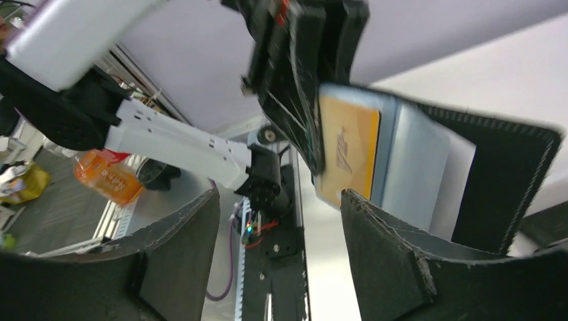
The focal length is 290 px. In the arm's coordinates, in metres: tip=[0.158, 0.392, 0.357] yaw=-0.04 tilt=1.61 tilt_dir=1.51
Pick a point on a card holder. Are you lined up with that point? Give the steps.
Card holder: at (517, 145)
Going straight down, the gripper lands: below the picture
Offset right in the picture ~ 0.113 m
Offset up in the picture ~ 0.007 m
Picture right, in the arm's axes = (cos(yaw), sin(yaw)) = (cos(-0.04), sin(-0.04)) = (0.999, -0.040)
Picture up, in the arm's axes = (-sin(yaw), cos(yaw)) = (0.040, 0.999)
Move = offset right * picture right + offset up * picture up = 0.113 * (0.999, -0.040) + 0.007 * (0.040, 0.999) = (0.113, 0.002) m
Target = tip + move = (0.158, 0.392) + (0.113, 0.002) = (0.271, 0.394) m
Length of the move = sqrt(0.113**2 + 0.002**2) = 0.113 m
Lined up (within 0.02 m)? 0.113 >= 0.02, so no
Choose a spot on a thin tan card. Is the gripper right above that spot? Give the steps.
Thin tan card: at (349, 120)
Going straight down, the gripper lands: below the picture
Offset right in the picture ~ 0.041 m
Offset up in the picture ~ 0.064 m
Picture right, in the arm's axes = (cos(yaw), sin(yaw)) = (cos(-0.04), sin(-0.04)) = (0.999, -0.040)
Picture up, in the arm's axes = (-sin(yaw), cos(yaw)) = (0.040, 0.999)
Move = offset right * picture right + offset up * picture up = 0.041 * (0.999, -0.040) + 0.064 * (0.040, 0.999) = (0.044, 0.062) m
Target = tip + move = (0.158, 0.392) + (0.044, 0.062) = (0.202, 0.454) m
Length of the move = sqrt(0.044**2 + 0.062**2) = 0.076 m
Lined up (within 0.02 m)? 0.076 >= 0.02, so no
